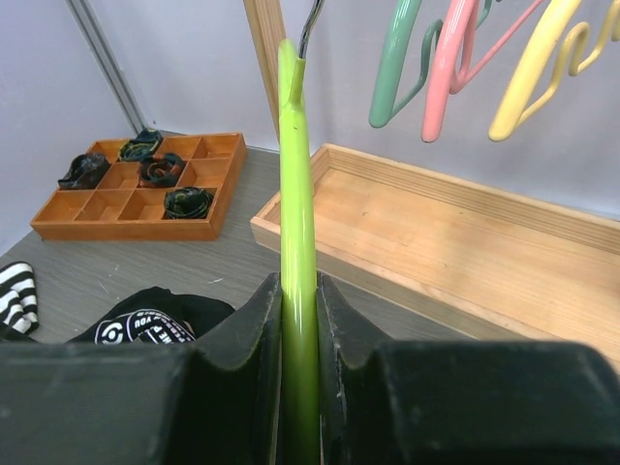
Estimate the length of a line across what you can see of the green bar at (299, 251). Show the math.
Physical span ~ 1.2 cm
Endpoints: (280, 252), (315, 251)
Span in pixels = sqrt((315 - 280)**2 + (252 - 251)**2) = 35 px
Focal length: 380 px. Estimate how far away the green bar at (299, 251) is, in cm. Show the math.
Depth = focal length * physical span / span in pixels = 380 * 1.2 / 35 = 13.0 cm
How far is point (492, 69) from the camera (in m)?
0.545
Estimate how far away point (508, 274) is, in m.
0.544
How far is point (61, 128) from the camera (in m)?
0.800
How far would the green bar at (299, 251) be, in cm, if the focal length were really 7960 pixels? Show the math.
Depth = focal length * physical span / span in pixels = 7960 * 1.2 / 35 = 272.9 cm
